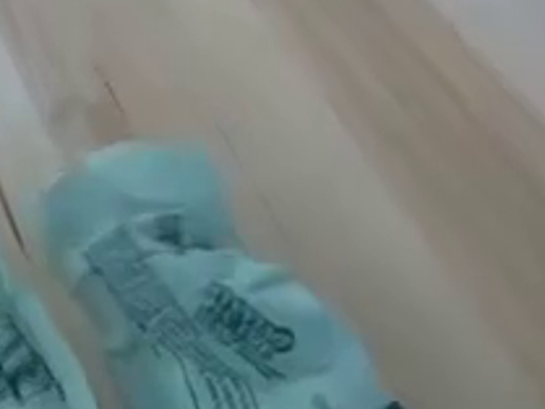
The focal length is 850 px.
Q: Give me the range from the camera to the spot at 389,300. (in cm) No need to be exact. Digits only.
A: 12
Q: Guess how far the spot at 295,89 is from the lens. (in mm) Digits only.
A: 146
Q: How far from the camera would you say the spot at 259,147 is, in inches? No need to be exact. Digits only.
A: 5
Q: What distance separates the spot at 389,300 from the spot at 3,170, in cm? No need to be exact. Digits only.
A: 6
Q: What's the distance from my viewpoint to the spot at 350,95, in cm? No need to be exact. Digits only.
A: 15
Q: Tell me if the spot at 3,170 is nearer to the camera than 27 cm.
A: Yes.
